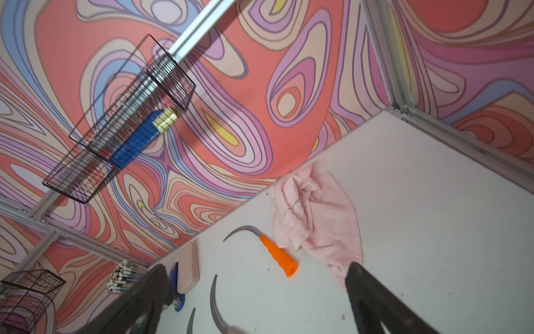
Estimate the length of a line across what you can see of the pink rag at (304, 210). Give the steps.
True size ≈ 24.5 cm
Edges: (272, 189), (361, 247)
Apparent size = sqrt((361 - 272)^2 + (247 - 189)^2) = 106 px
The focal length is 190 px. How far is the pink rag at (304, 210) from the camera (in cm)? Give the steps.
Distance from the camera = focal length * true size / apparent size = 190 * 24.5 / 106 = 43.9 cm
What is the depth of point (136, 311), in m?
0.070
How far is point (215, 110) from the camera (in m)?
0.545
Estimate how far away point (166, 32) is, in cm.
43.2
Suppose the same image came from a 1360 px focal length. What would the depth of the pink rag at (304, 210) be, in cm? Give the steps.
Distance from the camera = focal length * true size / apparent size = 1360 * 24.5 / 106 = 314.3 cm
